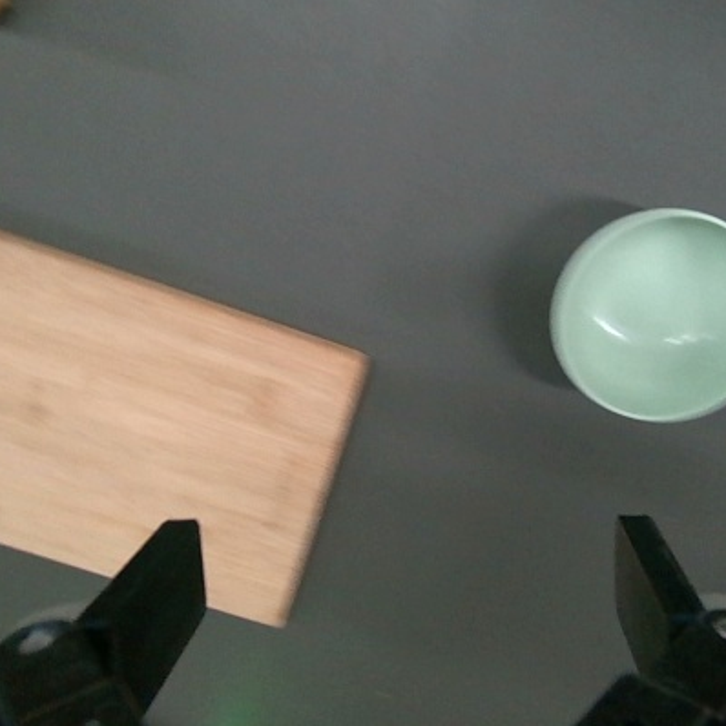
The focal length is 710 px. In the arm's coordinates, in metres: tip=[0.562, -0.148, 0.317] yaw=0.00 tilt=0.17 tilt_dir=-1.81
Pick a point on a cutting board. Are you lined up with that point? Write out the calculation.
Cutting board: pixel (68, 402)
Going straight down, the gripper lands at: (459, 265)
Error right in the image ~ -0.282 m
Error up in the image ~ -0.092 m
Image right, in the arm's axes = (cos(yaw), sin(yaw)) = (cos(0.00), sin(0.00)) = (1.000, 0.000)
Image up, in the arm's axes = (-sin(yaw), cos(yaw)) = (0.000, 1.000)
Move = error right * image right + error up * image up = -0.282 * (1.000, 0.000) + (-0.092) * (0.000, 1.000) = (-0.282, -0.092) m
Goal = tip + move = (0.562, -0.148) + (-0.282, -0.092) = (0.280, -0.240) m
Length of the move = sqrt((-0.282)**2 + (-0.092)**2) = 0.297 m
Lined up (within 0.02 m)? 0.297 >= 0.02, so no
